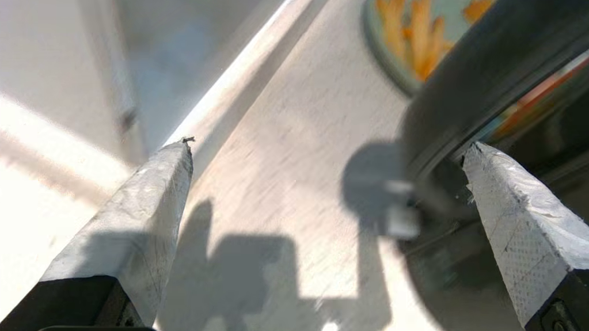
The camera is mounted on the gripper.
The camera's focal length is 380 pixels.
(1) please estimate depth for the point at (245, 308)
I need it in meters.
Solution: About 0.200 m.
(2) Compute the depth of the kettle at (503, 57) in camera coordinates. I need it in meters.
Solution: About 0.111 m.
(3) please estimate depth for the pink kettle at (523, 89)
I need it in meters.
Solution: No pink kettle in this image.
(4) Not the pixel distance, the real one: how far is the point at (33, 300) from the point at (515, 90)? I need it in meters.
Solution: About 0.129 m.
